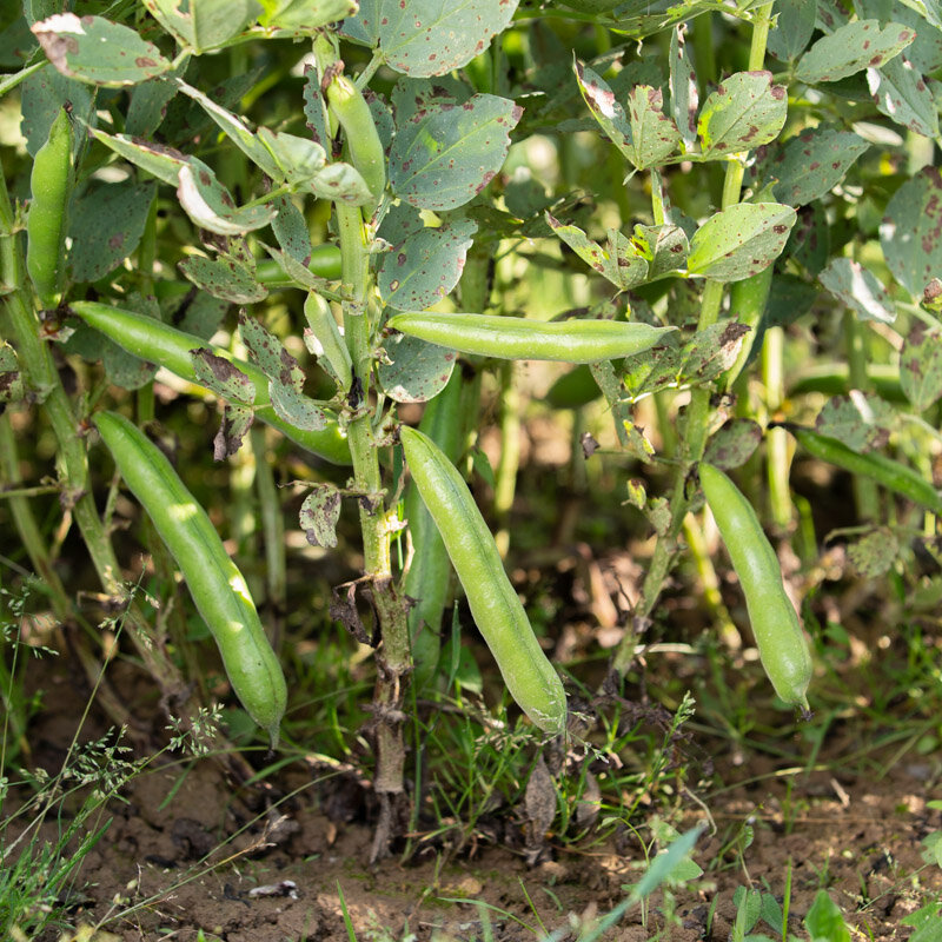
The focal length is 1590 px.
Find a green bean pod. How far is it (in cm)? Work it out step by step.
Pixel: (203, 570)
Edge pixels: (113, 412), (276, 744)
Size in pixels = sqrt((276 - 113)**2 + (744 - 412)**2) = 370 px
Physical size ~ 17.1 cm
Distance = focal length * physical size / size in pixels = 1590 * 17.1 / 370 = 73.5 cm
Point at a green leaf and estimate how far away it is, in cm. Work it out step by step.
Pixel: (99, 51)
Edge pixels: (33, 31), (168, 70)
Size in pixels = sqrt((168 - 33)**2 + (70 - 31)**2) = 141 px
Physical size ~ 5.4 cm
Distance = focal length * physical size / size in pixels = 1590 * 5.4 / 141 = 60.9 cm
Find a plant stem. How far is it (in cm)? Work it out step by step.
Pixel: (375, 538)
Edge pixels: (351, 209), (384, 854)
Size in pixels = sqrt((384 - 351)**2 + (854 - 209)**2) = 646 px
Physical size ~ 29.3 cm
Distance = focal length * physical size / size in pixels = 1590 * 29.3 / 646 = 72.1 cm
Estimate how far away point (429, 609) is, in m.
0.790
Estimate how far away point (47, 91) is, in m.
0.717
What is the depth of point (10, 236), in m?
0.715
